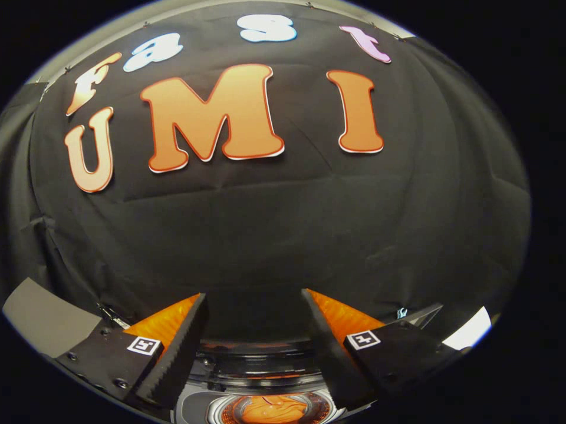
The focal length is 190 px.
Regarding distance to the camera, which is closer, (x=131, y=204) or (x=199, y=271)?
(x=131, y=204)

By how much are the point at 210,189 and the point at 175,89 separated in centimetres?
36.0

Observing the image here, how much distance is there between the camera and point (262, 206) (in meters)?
0.514

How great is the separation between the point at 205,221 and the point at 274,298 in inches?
16.85

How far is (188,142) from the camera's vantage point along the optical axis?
0.416 m

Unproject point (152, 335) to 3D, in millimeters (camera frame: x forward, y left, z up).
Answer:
(63, 68, -81)

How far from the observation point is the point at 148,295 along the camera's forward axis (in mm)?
605

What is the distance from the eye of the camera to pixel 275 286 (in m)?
0.630

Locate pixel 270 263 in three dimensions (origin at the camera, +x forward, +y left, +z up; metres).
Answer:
(0.588, 0.035, -0.189)

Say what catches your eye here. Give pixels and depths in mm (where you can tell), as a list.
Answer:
- washing machine (256, 368)
- black cloth wall (253, 235): 543 mm

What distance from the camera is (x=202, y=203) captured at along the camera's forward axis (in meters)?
0.487

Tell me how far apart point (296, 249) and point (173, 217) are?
38.9 cm

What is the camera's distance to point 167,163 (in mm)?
429

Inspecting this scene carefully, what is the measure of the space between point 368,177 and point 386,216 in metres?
0.178

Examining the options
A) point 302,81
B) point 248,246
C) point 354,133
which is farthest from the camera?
point 248,246

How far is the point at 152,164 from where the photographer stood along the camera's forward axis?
422 mm

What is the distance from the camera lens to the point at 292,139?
17.88 inches

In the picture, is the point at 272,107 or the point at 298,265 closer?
the point at 272,107
